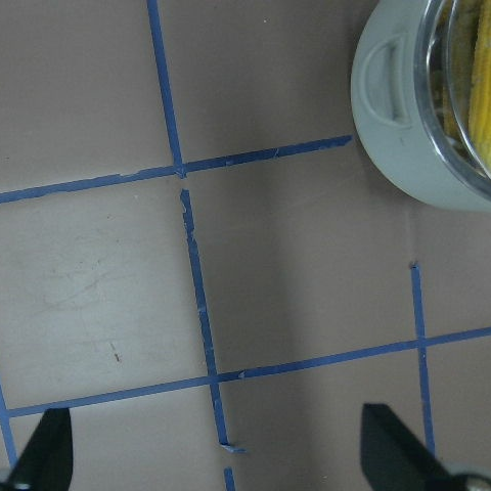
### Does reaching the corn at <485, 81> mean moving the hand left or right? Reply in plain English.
From what I can see, right.

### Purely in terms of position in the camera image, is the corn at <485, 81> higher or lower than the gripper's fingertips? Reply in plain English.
The corn at <485, 81> is higher in the camera image.

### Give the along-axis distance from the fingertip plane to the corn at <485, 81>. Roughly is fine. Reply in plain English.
23 centimeters.

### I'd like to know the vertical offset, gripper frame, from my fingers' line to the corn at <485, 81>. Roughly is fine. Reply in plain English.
About 16 centimeters up.

